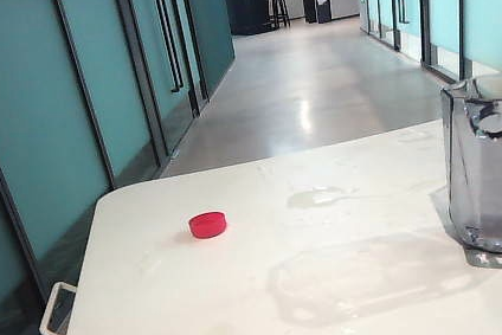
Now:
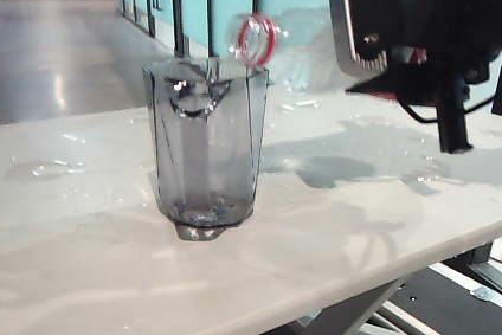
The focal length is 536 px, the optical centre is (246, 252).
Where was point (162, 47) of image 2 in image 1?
[408, 60]
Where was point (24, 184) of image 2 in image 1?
[305, 210]
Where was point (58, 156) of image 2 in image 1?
[332, 182]
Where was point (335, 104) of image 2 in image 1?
out of view
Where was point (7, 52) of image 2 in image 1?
[263, 85]
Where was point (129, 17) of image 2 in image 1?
[374, 34]
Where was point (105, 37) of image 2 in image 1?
[350, 58]
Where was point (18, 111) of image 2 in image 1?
[272, 138]
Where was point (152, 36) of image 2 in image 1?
[397, 50]
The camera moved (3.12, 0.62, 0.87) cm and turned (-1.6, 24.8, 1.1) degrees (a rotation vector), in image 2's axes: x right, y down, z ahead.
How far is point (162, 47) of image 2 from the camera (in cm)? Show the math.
Match in image 1: (408, 60)
Lens distortion: small
Corrected for the turn = (408, 60) rotated by (1.6, -24.8, -1.1) degrees = (167, 48)
Disparity in x = 167 - 162 = 5 px, too small to triangulate
Estimated depth ≈ 518.3 cm
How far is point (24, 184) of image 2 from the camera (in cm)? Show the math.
Match in image 1: (305, 210)
Lens distortion: small
Corrected for the turn = (305, 210) rotated by (1.6, -24.8, -1.1) degrees = (65, 193)
Disparity in x = 65 - 24 = 41 px
Pixels from centre = 65 - 246 = -181 px
Depth = (focal length × move right - pixels from centre × move ahead) / disparity = (536 × 3.12 - (-181) × 0.87) / 41 = (1672.32 - (-157.47)) / 41 = 1829.79 / 41 = 44.6 cm
